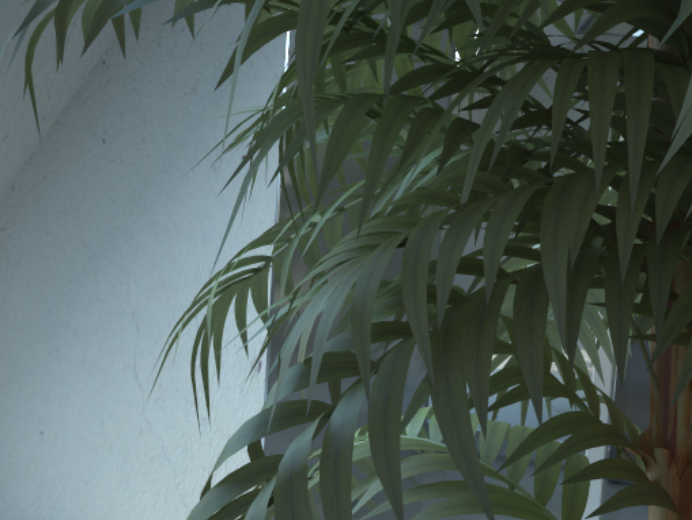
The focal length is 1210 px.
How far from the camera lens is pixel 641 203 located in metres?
0.52

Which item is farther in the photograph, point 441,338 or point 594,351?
point 594,351

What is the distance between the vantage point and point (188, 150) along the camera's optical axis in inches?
84.0

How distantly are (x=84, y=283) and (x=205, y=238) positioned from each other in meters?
0.26

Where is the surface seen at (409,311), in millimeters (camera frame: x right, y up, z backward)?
(28, -22, -519)

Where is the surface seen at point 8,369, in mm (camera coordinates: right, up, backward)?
(-622, -203, -2307)

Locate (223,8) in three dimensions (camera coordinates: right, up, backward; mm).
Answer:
(-208, 429, -2087)

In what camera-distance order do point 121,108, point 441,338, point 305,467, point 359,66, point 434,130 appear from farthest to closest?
point 121,108
point 359,66
point 434,130
point 441,338
point 305,467

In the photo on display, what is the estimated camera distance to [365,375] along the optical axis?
1.68ft

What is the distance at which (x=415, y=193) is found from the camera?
0.59m

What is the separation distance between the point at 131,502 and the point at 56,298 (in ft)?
1.30

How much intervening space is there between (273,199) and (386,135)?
59.6 inches

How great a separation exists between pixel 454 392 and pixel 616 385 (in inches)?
56.3

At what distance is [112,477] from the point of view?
2.25 meters

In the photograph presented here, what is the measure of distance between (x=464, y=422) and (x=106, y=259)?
1.76 meters

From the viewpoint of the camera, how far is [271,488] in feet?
1.69

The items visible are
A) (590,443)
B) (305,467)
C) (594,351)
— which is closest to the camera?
(305,467)

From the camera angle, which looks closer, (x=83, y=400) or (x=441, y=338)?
(x=441, y=338)

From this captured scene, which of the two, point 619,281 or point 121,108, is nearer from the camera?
point 619,281

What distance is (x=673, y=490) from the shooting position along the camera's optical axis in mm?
702

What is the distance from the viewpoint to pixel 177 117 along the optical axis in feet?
7.01

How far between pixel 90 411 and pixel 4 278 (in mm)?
295

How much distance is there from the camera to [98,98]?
2.19 m
